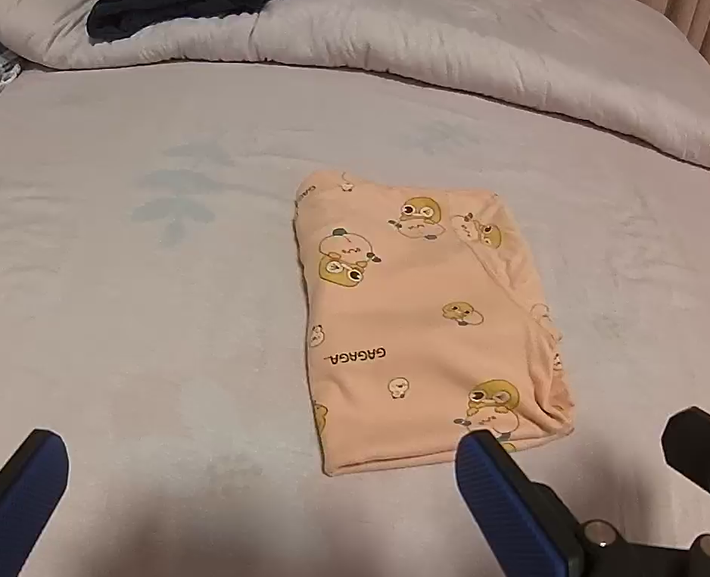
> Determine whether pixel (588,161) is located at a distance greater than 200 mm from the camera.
yes
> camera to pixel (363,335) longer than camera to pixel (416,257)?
no
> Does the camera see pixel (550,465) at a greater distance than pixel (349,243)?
no
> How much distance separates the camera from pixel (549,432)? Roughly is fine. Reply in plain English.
It's 257 mm away.
